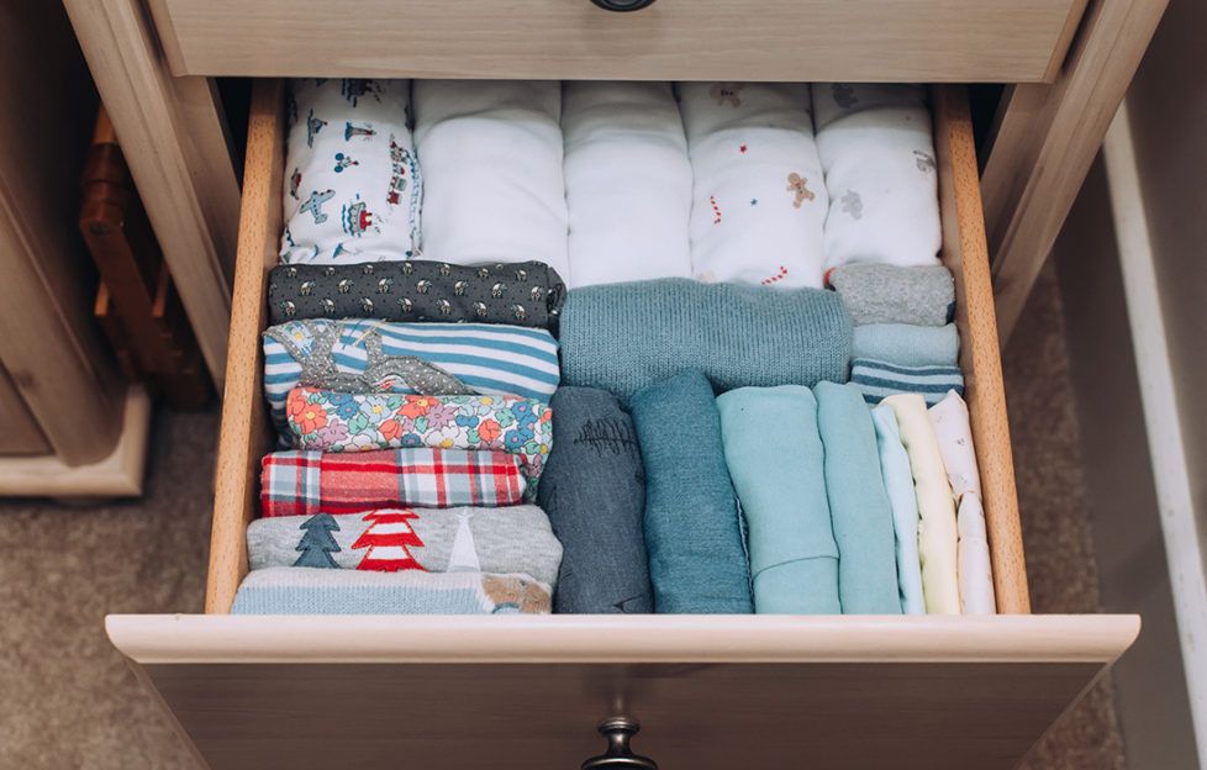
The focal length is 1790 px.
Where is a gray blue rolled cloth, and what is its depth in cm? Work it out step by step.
Location: (701, 335)
Opposite edges: (563, 335), (849, 335)
Size in pixels = 849 - 563 = 286 px
Actual size: about 17.8 cm
Distance from the camera = focal length * actual size / size in pixels = 1790 * 17.8 / 286 = 111.4 cm
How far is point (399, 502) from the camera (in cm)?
106.8
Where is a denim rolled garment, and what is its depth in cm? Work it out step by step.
Location: (689, 501)
Opposite edges: (671, 378), (706, 612)
Size in pixels = sqrt((706 - 671)^2 + (612 - 378)^2) = 237 px
Actual size: about 14.1 cm
Distance from the camera = focal length * actual size / size in pixels = 1790 * 14.1 / 237 = 106.5 cm
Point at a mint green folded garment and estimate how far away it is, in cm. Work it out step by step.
Location: (858, 501)
Opposite edges: (838, 385), (875, 612)
Size in pixels = sqrt((875 - 838)^2 + (612 - 385)^2) = 230 px
Actual size: about 13.6 cm
Distance from the camera = focal length * actual size / size in pixels = 1790 * 13.6 / 230 = 105.8 cm
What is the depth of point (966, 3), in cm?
102.7
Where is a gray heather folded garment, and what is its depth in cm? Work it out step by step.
Location: (410, 541)
Opposite edges: (247, 541), (560, 543)
Size in pixels = sqrt((560 - 247)^2 + (543 - 541)^2) = 313 px
Actual size: about 18.3 cm
Distance from the camera = focal length * actual size / size in pixels = 1790 * 18.3 / 313 = 104.7 cm
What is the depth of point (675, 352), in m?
1.111
